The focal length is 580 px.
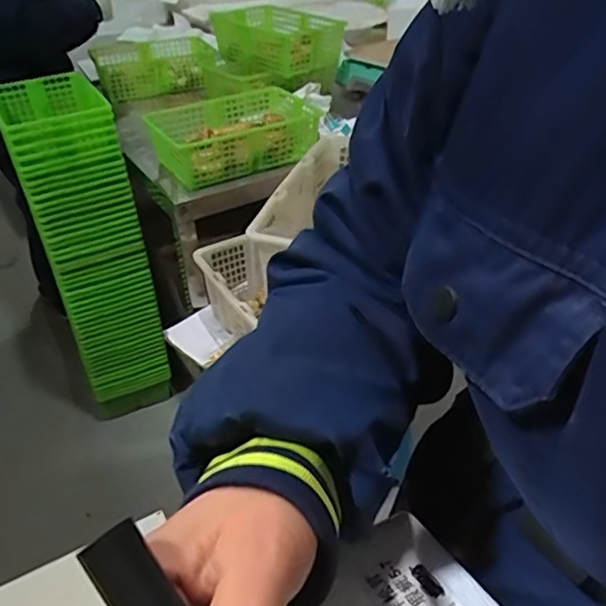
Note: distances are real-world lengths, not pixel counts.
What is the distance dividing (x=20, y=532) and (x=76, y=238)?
0.722m

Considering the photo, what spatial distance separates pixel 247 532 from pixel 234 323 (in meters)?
0.998

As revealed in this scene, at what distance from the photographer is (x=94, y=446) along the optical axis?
5.028 feet

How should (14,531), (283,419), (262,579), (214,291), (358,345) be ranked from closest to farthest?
(262,579), (283,419), (358,345), (214,291), (14,531)

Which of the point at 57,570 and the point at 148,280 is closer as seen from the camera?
the point at 57,570

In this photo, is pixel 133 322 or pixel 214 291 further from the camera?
pixel 133 322

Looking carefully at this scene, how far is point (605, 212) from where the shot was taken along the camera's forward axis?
0.607ft

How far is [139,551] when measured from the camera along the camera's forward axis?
193 millimetres

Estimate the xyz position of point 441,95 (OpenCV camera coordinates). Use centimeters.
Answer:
(6.0, -9.0, 25.1)

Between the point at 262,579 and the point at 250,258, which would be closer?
the point at 262,579

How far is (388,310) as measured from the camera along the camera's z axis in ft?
1.093

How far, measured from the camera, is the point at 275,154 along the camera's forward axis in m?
1.216

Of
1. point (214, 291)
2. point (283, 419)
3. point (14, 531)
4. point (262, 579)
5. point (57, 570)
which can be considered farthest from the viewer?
point (14, 531)

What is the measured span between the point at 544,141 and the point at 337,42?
1.407m

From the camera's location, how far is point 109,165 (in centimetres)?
121.9

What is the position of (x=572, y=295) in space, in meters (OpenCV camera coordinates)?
(0.090, -0.002, 0.194)

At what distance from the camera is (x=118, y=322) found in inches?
56.36

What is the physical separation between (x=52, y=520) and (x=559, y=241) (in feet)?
4.987

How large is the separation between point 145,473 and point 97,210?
2.302 ft

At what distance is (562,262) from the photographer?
198mm

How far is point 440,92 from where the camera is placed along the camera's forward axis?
252 mm

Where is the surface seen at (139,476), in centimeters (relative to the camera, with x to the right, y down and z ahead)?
(-43.0, 45.6, 151.8)

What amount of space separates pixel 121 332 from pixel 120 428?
30.3cm
